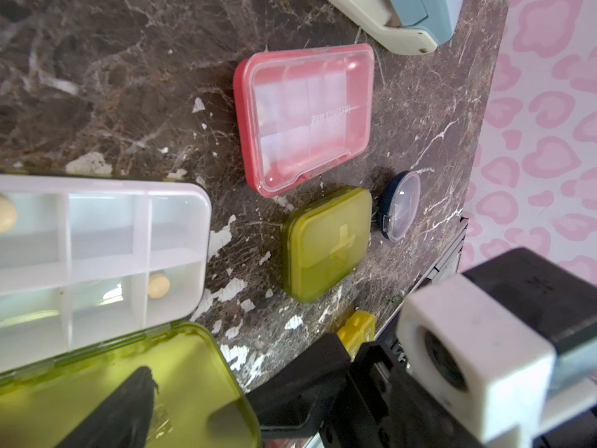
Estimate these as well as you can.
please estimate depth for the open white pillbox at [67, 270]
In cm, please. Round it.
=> 10 cm.
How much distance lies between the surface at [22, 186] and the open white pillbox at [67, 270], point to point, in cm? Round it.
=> 3 cm.
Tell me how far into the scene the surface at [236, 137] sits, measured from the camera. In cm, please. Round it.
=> 15 cm.
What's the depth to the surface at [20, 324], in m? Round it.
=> 0.10 m.
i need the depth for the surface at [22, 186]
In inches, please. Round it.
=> 3 in.
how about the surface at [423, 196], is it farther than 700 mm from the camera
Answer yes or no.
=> No.
